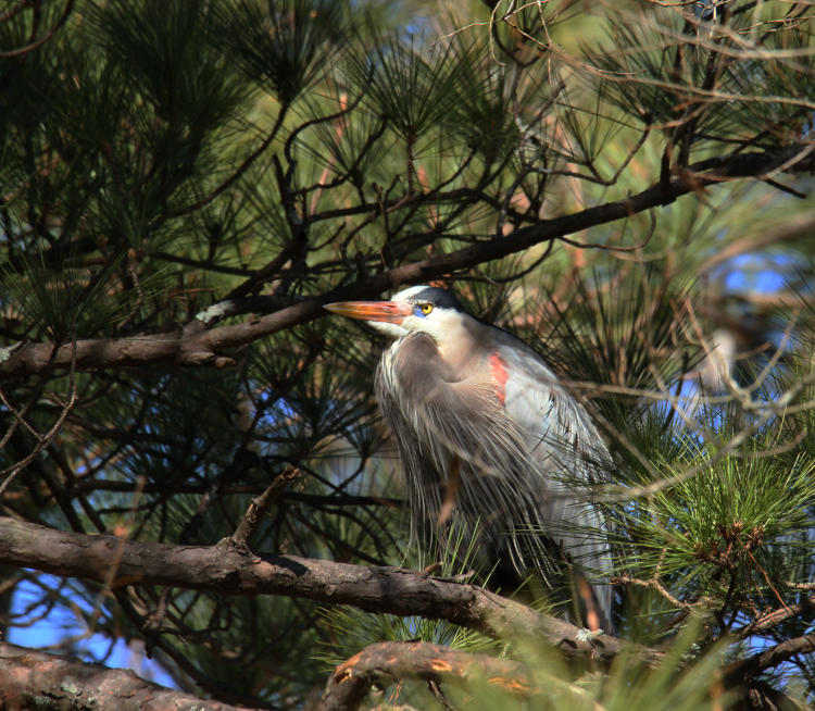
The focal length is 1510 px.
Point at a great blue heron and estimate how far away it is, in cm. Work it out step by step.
Pixel: (491, 443)
Edge pixels: (393, 299), (609, 628)
Size in pixels = √((609 − 393)² + (628 − 299)²) = 394 px
Physical size ≈ 65.2 cm
Distance = focal length × physical size / size in pixels = 1510 × 65.2 / 394 = 249.9 cm
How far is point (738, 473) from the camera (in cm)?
181.6
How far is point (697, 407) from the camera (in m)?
1.929
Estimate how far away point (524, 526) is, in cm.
243.3
